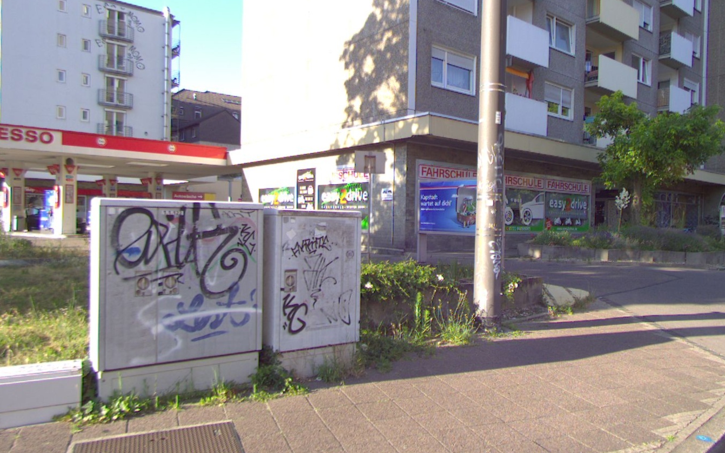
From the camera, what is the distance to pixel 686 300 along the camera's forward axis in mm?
8727

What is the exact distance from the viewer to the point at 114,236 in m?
3.70

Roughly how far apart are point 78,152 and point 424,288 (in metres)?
22.5

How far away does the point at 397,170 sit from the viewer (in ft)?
57.8

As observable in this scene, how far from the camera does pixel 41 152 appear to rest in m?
24.5

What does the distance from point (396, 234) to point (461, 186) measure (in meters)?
8.78

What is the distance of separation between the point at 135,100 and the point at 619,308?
4778 cm

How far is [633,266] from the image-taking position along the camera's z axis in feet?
45.5

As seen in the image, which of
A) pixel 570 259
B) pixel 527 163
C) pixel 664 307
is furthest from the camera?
pixel 527 163

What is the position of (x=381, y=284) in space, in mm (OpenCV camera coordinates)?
(210, 615, 5937)

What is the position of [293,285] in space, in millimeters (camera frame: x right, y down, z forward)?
(-556, 455, 4395)

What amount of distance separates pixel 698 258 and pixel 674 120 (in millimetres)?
4274

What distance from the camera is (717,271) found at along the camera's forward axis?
13.6 m

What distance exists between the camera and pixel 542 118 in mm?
20330

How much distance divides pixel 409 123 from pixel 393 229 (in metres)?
3.41

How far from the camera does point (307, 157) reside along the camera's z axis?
22043mm

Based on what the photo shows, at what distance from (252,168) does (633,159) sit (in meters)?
16.8

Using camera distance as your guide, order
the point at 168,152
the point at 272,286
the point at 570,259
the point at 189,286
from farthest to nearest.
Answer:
1. the point at 168,152
2. the point at 570,259
3. the point at 272,286
4. the point at 189,286

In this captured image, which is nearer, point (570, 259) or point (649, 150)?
point (570, 259)

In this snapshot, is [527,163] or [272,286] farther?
[527,163]

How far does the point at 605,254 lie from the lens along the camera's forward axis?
15.7 m

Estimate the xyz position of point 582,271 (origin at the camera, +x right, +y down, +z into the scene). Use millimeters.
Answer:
(5247, 1018, 12566)

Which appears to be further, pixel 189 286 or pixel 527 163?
pixel 527 163
